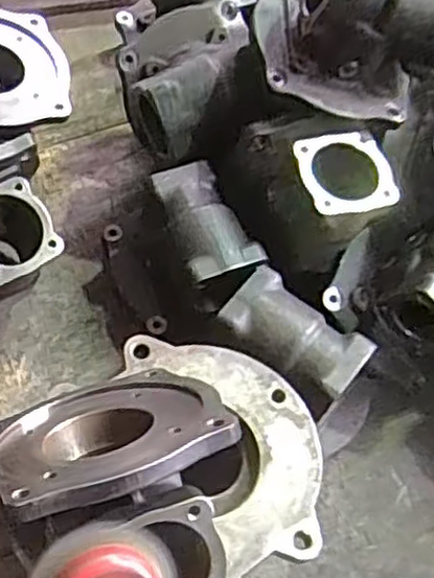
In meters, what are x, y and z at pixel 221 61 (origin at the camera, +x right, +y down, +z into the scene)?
(0.000, -0.217, 0.757)

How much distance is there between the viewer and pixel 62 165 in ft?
2.73

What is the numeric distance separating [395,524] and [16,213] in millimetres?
479

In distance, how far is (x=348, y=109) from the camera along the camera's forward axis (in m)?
0.70

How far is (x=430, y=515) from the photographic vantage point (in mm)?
686

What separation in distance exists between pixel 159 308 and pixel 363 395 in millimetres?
215

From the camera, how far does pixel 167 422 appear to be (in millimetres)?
442

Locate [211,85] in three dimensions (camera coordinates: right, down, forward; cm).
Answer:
(-0.9, -19.3, 75.1)

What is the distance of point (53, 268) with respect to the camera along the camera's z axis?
75.7 cm

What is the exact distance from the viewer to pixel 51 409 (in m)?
0.50

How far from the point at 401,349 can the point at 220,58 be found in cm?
33.3

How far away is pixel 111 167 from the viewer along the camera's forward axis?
2.745 feet

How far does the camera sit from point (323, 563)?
0.64 metres

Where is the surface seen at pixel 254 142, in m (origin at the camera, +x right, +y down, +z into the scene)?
(0.031, -0.127, 0.693)

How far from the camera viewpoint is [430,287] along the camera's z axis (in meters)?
0.65
